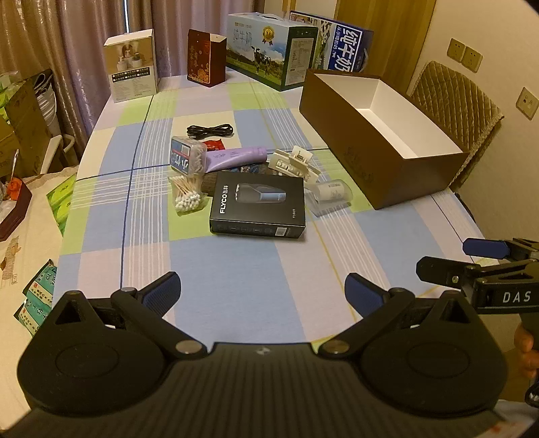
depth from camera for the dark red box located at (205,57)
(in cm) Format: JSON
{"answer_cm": 57.5}

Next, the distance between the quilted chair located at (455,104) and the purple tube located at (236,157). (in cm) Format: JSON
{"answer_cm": 90.4}

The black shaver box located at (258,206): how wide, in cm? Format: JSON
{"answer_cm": 12.3}

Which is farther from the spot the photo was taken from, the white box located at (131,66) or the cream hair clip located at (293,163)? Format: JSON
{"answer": "white box"}

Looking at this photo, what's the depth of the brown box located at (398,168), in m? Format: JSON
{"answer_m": 0.332}

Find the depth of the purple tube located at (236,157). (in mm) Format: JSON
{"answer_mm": 409}

